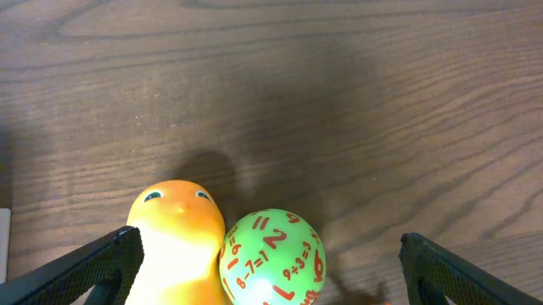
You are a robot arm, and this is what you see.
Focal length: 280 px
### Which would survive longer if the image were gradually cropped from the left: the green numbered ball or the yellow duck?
The green numbered ball

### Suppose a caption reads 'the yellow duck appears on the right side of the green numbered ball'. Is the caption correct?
No

